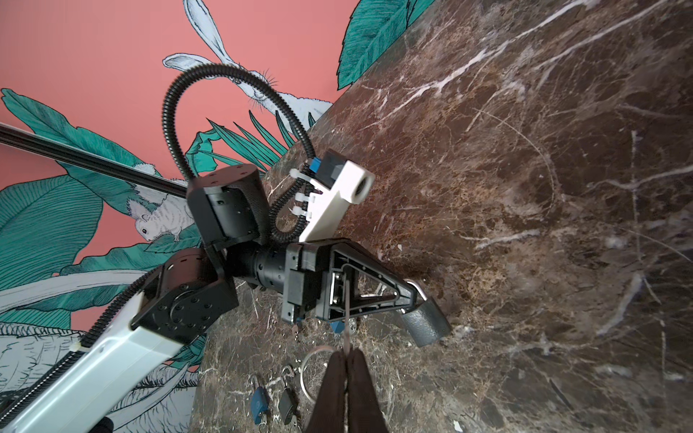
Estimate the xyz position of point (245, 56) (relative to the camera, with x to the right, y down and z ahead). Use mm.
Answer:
(-189, -303, 468)

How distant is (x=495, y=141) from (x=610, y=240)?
0.114m

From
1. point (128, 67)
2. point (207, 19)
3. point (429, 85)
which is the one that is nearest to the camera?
point (429, 85)

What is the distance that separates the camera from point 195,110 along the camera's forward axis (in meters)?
0.583

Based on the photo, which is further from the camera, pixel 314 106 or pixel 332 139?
pixel 314 106

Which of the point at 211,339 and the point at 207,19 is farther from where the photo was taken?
the point at 211,339

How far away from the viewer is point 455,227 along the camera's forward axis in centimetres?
23.8

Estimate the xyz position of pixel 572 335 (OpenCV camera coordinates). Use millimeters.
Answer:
(151, 68, 160)

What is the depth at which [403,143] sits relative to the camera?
12.65 inches

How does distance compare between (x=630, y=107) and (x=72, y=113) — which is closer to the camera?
(x=630, y=107)

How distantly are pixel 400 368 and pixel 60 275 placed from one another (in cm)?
88.1

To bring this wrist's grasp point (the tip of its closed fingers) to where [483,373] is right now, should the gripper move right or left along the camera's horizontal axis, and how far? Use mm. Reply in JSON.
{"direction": "right", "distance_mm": 111}

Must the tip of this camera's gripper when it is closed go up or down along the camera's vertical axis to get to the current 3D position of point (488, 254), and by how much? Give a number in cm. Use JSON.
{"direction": "up", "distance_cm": 2.6}

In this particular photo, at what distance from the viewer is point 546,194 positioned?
0.623 ft

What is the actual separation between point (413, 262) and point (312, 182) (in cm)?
13.5

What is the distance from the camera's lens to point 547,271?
0.583 ft

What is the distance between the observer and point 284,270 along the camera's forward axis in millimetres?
233

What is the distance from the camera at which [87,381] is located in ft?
0.706

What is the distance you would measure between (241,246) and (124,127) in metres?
0.651

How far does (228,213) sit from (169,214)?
78.5 centimetres

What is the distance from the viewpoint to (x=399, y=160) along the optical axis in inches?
12.56

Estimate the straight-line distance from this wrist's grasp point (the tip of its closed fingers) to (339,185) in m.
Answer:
0.150

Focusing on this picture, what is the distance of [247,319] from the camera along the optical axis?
0.559m

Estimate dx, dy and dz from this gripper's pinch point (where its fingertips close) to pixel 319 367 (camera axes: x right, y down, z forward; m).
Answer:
(-0.032, 0.135, 0.241)

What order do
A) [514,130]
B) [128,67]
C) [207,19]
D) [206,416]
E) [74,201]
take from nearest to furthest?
[514,130], [207,19], [128,67], [206,416], [74,201]

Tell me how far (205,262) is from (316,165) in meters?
0.148

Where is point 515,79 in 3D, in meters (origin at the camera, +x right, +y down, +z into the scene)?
(0.164, -0.129, 0.231)
